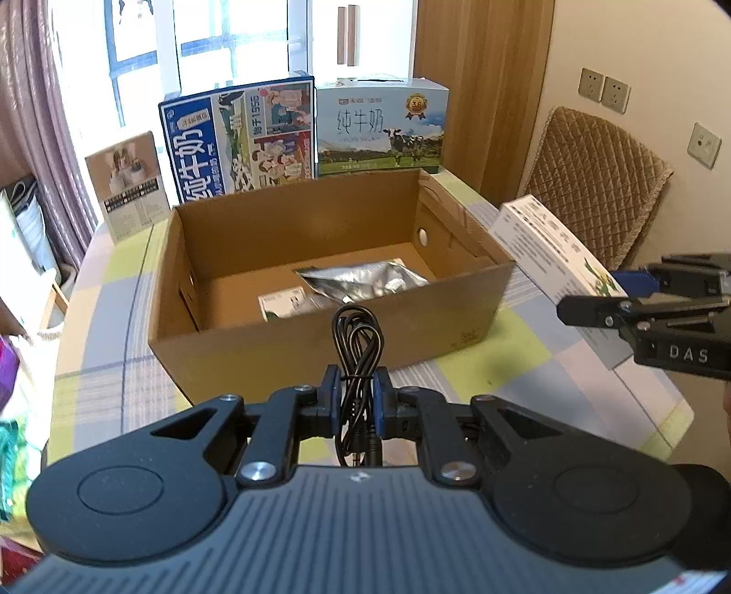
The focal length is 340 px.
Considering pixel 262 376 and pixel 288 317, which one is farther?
pixel 262 376

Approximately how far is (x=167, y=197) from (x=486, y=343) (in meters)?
0.586

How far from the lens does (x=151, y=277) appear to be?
453 mm

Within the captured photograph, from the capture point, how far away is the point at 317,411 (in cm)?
9.9

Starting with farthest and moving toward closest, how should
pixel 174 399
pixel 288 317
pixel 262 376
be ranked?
pixel 174 399 → pixel 262 376 → pixel 288 317

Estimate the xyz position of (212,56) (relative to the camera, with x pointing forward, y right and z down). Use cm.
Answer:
(223.2, -126.0, -200.6)

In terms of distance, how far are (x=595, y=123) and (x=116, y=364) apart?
1132 millimetres

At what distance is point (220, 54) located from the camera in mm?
2260

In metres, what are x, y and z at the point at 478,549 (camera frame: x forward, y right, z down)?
(0.039, 0.018, 0.040)

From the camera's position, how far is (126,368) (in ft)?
1.104

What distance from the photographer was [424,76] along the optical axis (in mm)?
695

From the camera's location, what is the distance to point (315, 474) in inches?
2.32

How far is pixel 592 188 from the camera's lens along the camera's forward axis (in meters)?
0.739

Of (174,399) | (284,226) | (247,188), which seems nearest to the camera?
(174,399)

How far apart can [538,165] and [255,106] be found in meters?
0.824

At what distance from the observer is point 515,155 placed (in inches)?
38.55

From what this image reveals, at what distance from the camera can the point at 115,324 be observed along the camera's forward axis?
0.383m

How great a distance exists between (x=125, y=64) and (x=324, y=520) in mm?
3235

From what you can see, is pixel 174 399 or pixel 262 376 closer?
pixel 262 376

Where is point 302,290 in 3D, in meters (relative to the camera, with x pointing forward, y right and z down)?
(0.406, -0.068, 0.001)

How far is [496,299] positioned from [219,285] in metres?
0.352

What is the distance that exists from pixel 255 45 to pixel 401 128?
2680mm

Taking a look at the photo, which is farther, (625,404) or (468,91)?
(468,91)
